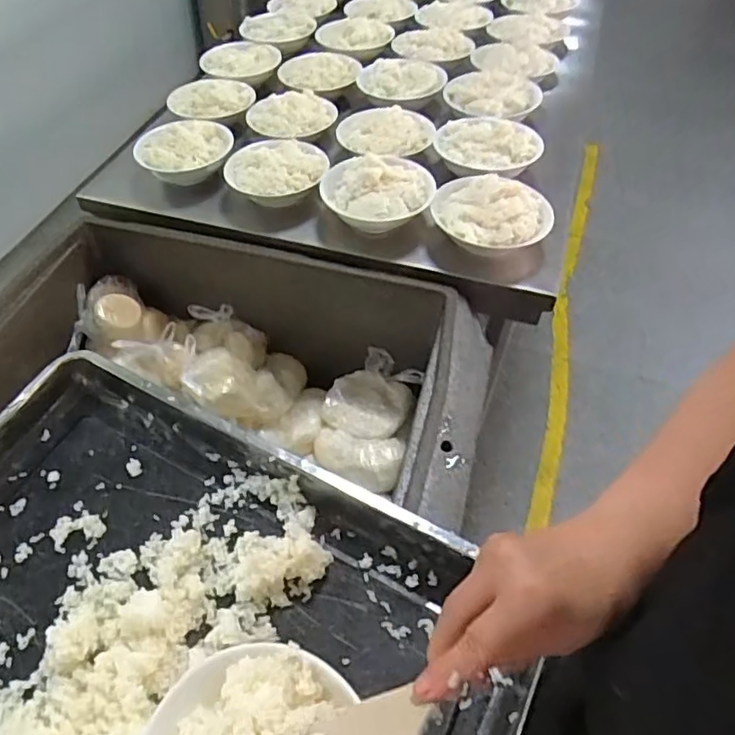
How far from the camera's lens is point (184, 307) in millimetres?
1067

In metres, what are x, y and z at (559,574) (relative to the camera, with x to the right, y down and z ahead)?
(0.109, 0.121, 0.381)

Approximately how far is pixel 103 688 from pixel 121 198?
786mm

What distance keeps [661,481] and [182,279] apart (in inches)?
31.92

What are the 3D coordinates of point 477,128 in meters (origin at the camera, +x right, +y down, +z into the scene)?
(0.184, -0.414, 1.043)

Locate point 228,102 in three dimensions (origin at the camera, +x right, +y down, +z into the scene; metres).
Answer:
(-0.270, -0.515, 1.098)

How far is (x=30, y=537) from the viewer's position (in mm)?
600

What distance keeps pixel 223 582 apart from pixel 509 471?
3.798ft

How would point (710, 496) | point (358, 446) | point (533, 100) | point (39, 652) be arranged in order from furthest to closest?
1. point (533, 100)
2. point (358, 446)
3. point (39, 652)
4. point (710, 496)

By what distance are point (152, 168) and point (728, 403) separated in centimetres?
87.7

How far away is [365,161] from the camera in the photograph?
93.7cm

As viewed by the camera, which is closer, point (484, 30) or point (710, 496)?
point (710, 496)

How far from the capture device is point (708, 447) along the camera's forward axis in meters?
0.418

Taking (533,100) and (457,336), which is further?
(533,100)

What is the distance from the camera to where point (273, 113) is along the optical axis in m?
1.066

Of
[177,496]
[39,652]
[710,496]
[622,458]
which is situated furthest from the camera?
[622,458]

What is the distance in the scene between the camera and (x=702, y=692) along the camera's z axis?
0.303 m

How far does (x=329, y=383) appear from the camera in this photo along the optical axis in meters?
1.100

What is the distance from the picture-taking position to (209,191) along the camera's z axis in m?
1.034

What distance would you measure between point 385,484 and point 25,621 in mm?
512

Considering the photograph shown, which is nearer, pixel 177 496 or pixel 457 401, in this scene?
pixel 177 496

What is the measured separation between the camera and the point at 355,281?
0.885m

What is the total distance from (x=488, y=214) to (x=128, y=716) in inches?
29.13
